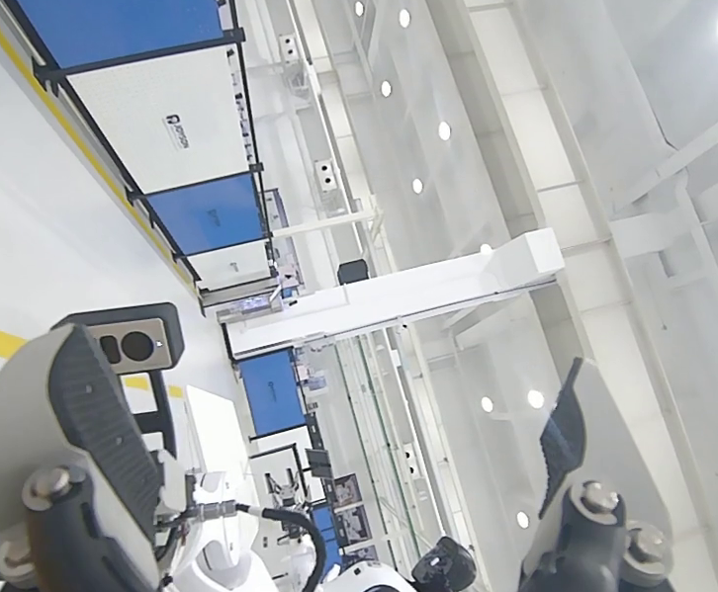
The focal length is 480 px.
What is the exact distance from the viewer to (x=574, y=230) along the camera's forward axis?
510.8 centimetres

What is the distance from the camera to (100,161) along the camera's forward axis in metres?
3.134

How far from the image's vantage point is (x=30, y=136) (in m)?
2.221

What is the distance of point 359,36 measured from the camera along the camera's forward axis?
7.510 meters

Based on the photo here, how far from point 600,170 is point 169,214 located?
14.008ft

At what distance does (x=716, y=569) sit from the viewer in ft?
14.753

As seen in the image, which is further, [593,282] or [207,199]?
[593,282]

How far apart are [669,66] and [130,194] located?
459.6 centimetres

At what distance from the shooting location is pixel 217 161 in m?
3.446

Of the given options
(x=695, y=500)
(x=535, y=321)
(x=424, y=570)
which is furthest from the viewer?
(x=535, y=321)

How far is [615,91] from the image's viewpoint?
15.354ft

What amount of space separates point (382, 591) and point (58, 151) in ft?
8.843

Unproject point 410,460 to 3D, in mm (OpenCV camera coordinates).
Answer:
(811, 2534, 7137)

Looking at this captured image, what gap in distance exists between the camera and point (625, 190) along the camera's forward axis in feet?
15.888

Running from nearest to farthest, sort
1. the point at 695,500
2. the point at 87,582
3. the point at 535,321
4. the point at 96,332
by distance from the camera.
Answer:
1. the point at 87,582
2. the point at 96,332
3. the point at 695,500
4. the point at 535,321

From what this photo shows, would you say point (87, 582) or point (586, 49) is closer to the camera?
point (87, 582)

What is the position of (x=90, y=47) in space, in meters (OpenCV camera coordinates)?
(-1.372, -1.270, 2.401)

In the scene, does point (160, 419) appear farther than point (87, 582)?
Yes

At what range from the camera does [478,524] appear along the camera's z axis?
6708 mm

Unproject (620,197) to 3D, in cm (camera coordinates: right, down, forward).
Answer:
(262.0, -98.6, 492.1)

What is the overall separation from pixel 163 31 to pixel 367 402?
5.779 meters

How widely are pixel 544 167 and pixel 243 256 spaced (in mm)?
3284

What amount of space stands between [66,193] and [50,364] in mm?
2940
